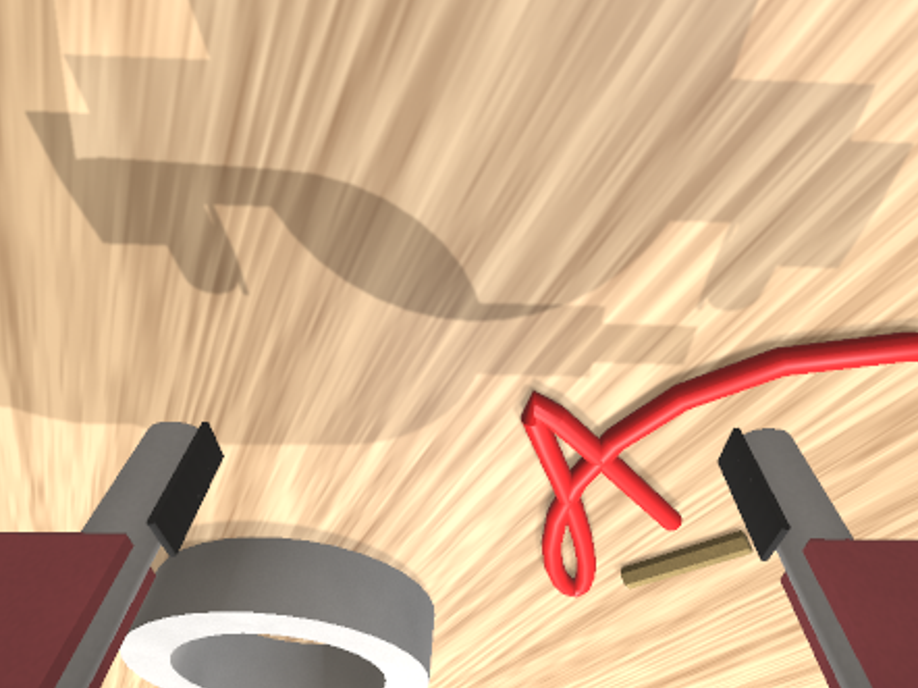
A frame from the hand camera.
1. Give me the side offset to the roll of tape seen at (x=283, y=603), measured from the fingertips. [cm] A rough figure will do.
From here, 6 cm to the left.
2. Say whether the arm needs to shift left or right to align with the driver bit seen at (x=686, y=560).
right
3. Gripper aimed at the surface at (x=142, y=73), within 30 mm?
no
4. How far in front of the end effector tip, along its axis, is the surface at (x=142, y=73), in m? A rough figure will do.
0.03 m.
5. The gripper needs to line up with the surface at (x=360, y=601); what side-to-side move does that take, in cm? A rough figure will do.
I'd say 4 cm to the left.
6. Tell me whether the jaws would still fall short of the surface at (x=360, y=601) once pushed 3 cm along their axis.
no
